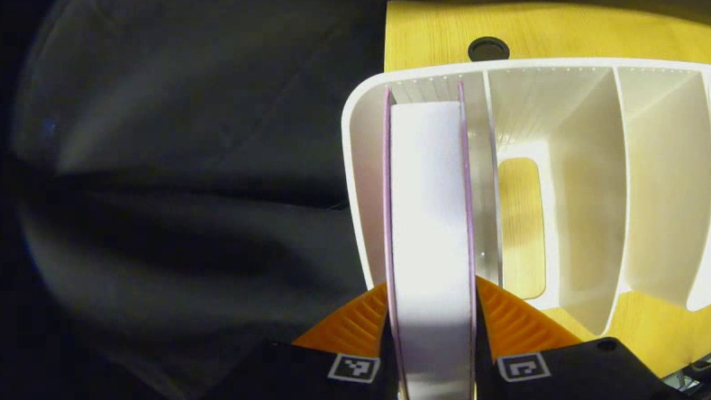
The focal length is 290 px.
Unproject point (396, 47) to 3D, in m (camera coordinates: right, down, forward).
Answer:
(0.045, -0.236, 0.342)

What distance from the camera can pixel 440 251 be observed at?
0.108 metres

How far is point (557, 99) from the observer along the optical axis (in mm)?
166

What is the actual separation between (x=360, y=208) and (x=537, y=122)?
0.618ft

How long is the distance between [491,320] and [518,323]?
1.1 centimetres

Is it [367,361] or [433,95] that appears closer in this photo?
[367,361]

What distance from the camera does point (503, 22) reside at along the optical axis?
11.13 inches

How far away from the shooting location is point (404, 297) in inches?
4.28

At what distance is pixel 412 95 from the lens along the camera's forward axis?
171 mm

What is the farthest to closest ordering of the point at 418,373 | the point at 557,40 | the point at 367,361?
the point at 557,40 → the point at 418,373 → the point at 367,361

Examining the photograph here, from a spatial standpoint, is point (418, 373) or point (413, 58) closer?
point (418, 373)

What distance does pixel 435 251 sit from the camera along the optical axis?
108mm

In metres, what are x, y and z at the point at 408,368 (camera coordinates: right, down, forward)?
(0.016, 0.084, 0.104)

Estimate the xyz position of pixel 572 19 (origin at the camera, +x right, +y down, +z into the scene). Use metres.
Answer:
(0.287, -0.285, 0.240)

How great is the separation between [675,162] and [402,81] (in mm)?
246

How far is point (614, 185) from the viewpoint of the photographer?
13.9 cm

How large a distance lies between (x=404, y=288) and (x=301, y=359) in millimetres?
53

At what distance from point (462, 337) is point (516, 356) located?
4.0cm

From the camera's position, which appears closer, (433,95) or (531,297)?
(433,95)

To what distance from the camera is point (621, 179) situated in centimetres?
12.8

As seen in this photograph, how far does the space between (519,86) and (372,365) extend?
0.192 m

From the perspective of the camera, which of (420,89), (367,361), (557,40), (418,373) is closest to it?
(367,361)

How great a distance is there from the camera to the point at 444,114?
0.113m
